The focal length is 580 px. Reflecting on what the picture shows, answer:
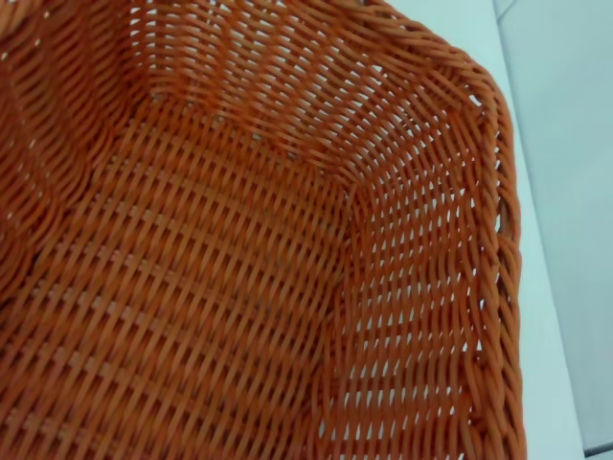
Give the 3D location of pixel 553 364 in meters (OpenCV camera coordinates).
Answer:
(0.131, 0.073, 0.320)

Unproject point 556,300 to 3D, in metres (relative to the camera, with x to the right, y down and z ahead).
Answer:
(0.144, 0.041, 0.344)

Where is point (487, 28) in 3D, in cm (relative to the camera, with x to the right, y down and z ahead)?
(14.8, -17.3, 49.7)

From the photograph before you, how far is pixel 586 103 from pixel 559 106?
2.5 centimetres

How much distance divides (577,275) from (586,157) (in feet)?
0.25

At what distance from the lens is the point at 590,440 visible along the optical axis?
293 millimetres

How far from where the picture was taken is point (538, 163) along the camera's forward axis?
40.2 centimetres

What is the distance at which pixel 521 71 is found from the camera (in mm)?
459

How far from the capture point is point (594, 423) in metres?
0.29

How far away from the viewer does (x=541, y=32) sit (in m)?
0.45

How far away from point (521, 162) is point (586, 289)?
12.0 centimetres

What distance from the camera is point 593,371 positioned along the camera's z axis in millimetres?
305

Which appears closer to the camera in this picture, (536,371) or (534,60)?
(536,371)

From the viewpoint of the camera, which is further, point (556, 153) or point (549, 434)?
point (556, 153)

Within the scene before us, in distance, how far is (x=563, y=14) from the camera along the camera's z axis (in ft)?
1.41

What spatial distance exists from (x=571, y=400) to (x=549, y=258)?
8.9cm

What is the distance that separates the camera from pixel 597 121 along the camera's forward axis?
0.36 meters

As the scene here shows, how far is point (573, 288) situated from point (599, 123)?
106 mm

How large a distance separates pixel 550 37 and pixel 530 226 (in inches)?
6.19

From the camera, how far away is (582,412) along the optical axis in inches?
11.93
